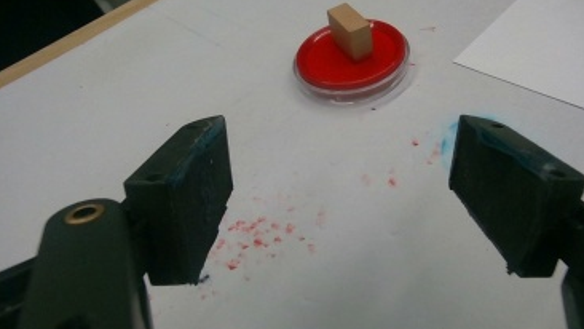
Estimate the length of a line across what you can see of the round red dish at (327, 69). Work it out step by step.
Physical size ≈ 7.7 cm
Edge pixels: (294, 65), (408, 49)
Size in pixels = √((408 − 294)² + (65 − 49)²) = 115 px
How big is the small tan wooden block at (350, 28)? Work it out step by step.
Physical size ≈ 4.0 cm
Edge pixels: (340, 4), (362, 57)
Size in pixels = √((362 − 340)² + (57 − 4)²) = 57 px
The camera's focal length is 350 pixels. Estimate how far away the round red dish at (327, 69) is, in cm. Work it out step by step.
Distance from the camera = focal length × physical size ÷ size in pixels = 350 × 7.7 ÷ 115 = 23.4 cm
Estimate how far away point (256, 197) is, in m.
0.195
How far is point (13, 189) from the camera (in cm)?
24.0
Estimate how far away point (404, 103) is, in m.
0.218
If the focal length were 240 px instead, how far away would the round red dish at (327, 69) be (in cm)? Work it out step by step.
Distance from the camera = focal length × physical size ÷ size in pixels = 240 × 7.7 ÷ 115 = 16.1 cm
